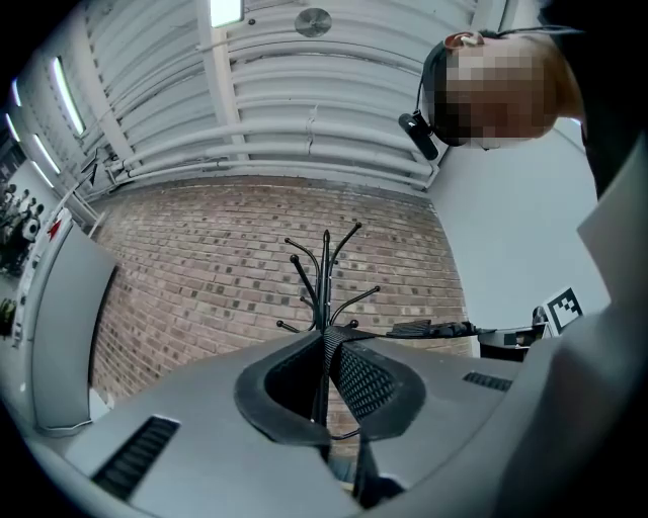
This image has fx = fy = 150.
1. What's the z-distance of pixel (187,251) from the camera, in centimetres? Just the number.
80.2
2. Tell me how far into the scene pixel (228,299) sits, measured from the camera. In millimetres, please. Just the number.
696
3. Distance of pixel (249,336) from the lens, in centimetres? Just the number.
62.7
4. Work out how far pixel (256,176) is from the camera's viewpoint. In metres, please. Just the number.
1.224
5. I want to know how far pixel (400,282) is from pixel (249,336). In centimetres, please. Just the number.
84.4
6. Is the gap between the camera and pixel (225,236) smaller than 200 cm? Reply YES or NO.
YES
